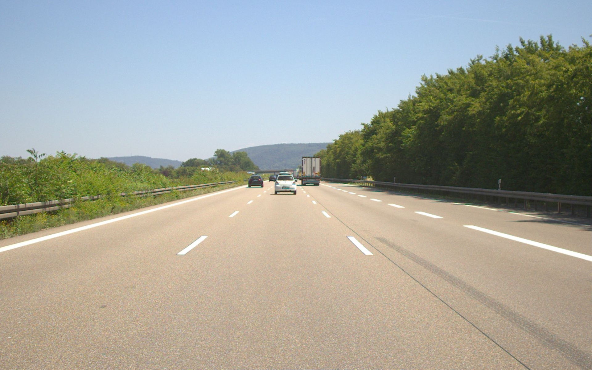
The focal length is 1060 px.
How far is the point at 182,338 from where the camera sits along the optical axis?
31.7 ft

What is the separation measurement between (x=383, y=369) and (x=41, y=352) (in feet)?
9.48

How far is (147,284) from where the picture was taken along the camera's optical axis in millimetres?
14356

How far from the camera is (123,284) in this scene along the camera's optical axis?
1432 centimetres

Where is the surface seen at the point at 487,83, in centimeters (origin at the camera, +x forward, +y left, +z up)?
(6725, -1230, 617)

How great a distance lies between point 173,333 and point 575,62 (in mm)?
40201

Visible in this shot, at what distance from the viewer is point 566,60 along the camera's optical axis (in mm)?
52035

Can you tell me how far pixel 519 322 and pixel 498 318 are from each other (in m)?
0.41

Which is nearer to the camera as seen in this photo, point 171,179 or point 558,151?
point 558,151

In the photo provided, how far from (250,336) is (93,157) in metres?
36.2

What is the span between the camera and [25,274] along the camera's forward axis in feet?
51.2

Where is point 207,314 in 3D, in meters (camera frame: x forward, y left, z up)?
(11.33, 0.93, -1.42)

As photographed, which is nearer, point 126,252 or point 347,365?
point 347,365

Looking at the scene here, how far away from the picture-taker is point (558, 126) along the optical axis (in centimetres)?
5144

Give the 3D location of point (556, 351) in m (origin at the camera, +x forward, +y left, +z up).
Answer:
(9.00, -2.23, -1.45)

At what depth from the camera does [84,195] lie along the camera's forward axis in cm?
3504

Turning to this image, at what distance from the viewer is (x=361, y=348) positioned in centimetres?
918

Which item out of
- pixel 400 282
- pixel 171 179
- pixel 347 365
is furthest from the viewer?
pixel 171 179

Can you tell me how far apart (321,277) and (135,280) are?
2682 millimetres

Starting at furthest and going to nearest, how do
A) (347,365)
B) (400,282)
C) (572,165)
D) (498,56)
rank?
(498,56) → (572,165) → (400,282) → (347,365)

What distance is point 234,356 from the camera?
8704 millimetres

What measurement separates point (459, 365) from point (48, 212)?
23812 mm

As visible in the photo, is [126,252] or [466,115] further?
[466,115]
